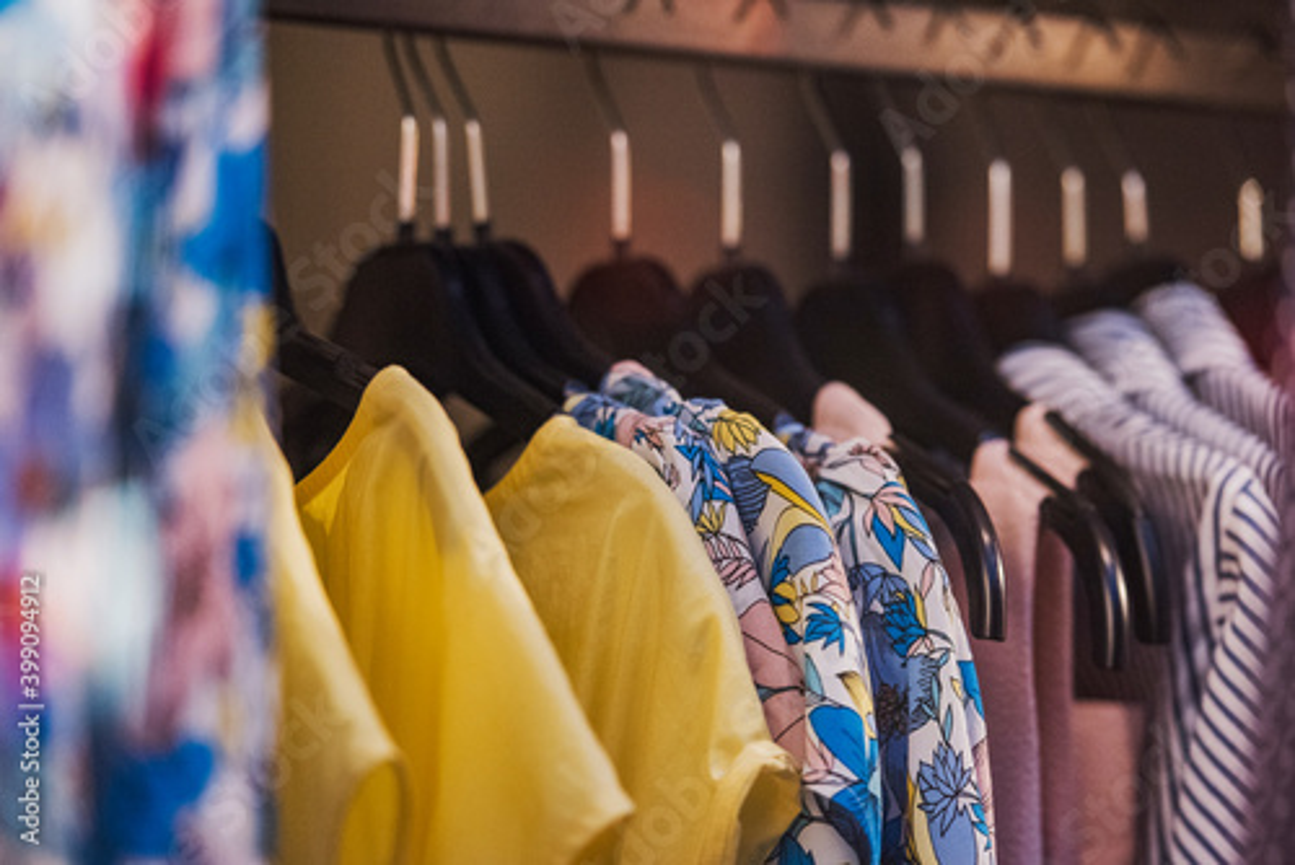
The z-distance from the camera to the black hanger seen at 900,392 is 102.6 centimeters.
A ruler laid along the hanger hook seen at 405,143 would read about 9.4 centimeters.
